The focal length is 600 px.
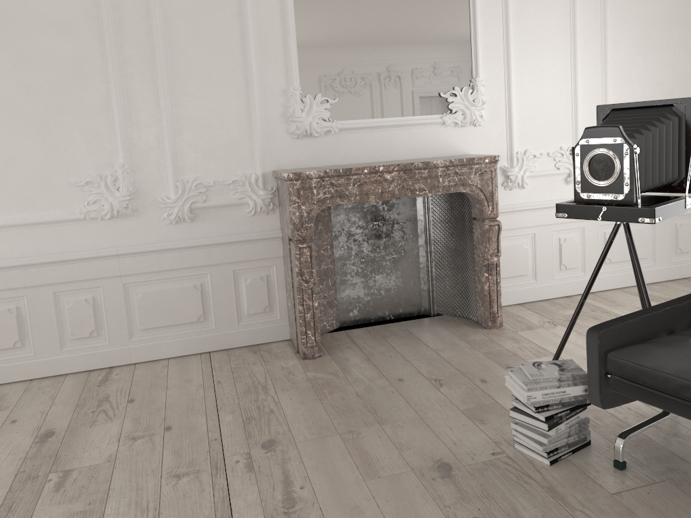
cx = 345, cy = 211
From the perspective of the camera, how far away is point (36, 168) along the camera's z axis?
381 centimetres

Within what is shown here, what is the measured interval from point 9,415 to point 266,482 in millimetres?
1792

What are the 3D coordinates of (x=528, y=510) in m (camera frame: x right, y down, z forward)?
(0.69, 1.13, 2.25)

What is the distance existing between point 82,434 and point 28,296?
118 cm

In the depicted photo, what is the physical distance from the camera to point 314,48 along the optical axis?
4199 millimetres

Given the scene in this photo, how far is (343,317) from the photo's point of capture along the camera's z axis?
4576 mm

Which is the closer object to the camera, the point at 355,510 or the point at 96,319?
the point at 355,510

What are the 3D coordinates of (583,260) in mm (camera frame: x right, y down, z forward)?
(1979, 406, 4964)

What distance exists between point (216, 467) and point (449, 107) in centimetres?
298

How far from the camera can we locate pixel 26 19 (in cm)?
371

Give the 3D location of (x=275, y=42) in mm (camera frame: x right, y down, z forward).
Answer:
(-483, -1169, 4122)

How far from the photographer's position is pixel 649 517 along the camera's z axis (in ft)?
7.10

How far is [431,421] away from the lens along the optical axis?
299cm

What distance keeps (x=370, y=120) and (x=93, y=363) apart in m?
2.54

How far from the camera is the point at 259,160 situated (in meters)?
4.15

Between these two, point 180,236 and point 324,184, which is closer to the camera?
point 324,184

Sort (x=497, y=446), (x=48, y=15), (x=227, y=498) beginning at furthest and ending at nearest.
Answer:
(x=48, y=15) > (x=497, y=446) > (x=227, y=498)

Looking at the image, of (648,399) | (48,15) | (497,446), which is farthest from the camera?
(48,15)

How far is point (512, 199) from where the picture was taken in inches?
186

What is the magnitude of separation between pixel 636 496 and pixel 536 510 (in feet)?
1.32

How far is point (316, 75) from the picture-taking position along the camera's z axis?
423cm

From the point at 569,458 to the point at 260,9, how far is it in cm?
326

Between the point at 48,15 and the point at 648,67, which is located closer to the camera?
the point at 48,15
